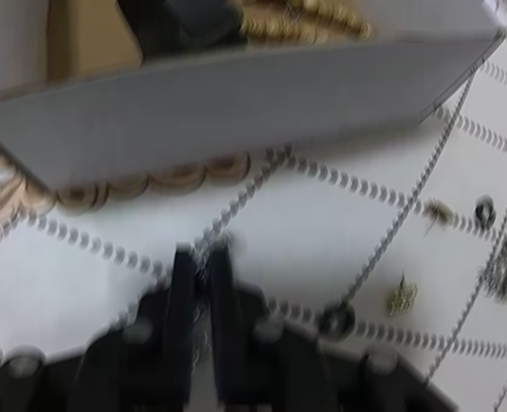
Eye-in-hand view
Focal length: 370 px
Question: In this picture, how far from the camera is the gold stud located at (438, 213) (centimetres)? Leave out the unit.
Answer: 15.6

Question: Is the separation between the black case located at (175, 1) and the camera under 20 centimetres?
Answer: yes

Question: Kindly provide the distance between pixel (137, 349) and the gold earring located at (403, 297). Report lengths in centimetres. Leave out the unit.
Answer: 11.2

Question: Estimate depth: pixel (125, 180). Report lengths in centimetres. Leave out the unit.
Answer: 13.3

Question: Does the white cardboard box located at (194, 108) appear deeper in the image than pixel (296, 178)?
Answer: no

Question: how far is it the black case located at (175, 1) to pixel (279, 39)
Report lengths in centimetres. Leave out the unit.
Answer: 7.3

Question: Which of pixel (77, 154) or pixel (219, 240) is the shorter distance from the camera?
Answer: pixel (77, 154)

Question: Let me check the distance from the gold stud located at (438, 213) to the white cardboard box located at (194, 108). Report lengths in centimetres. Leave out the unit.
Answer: 12.3

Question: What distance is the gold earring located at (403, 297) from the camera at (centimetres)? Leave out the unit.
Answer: 14.2

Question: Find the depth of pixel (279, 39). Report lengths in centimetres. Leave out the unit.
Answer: 16.3

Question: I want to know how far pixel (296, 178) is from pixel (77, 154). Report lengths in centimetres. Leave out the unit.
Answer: 8.6

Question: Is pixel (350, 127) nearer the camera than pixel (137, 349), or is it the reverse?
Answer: pixel (137, 349)

